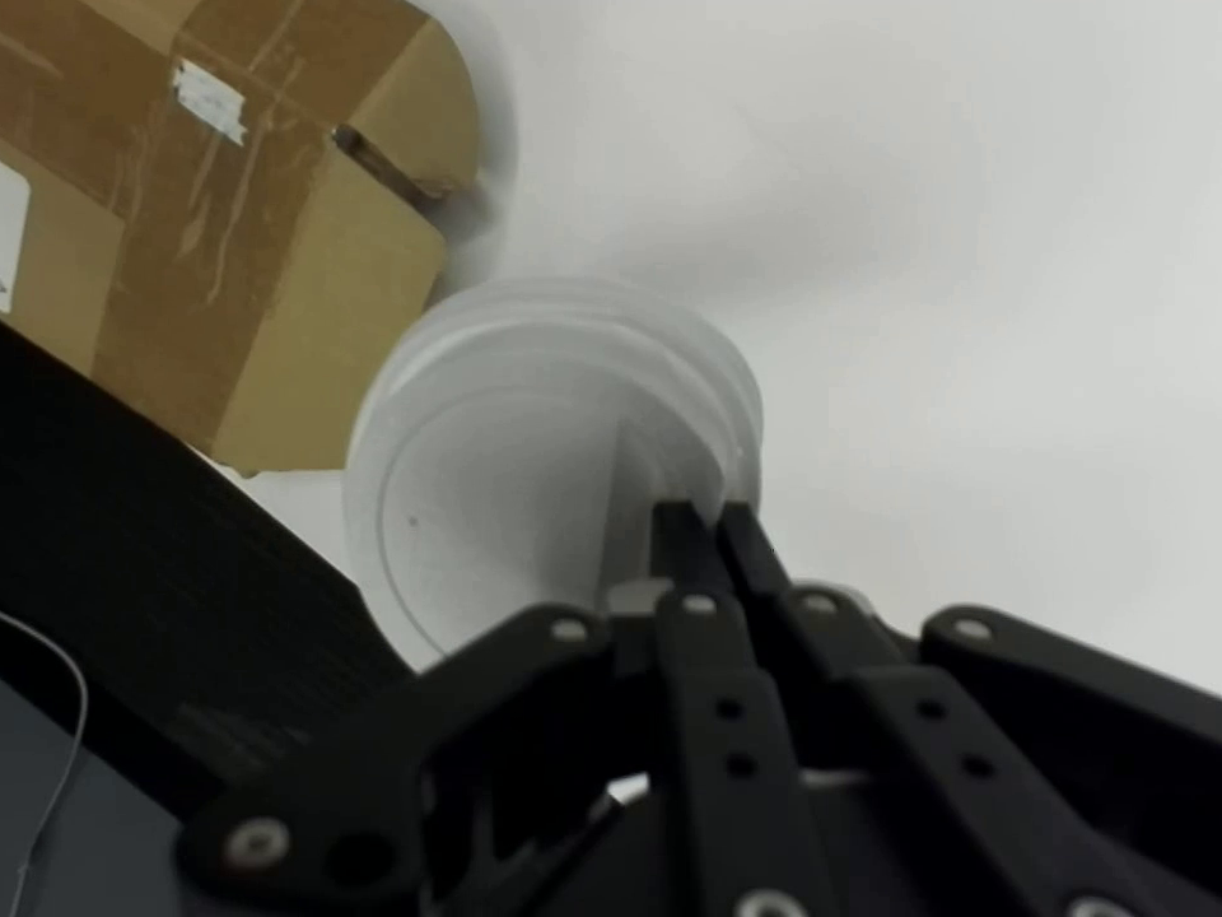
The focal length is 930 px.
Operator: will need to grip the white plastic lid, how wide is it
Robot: 8.2 centimeters.
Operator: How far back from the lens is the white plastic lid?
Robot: 16.7 centimeters.
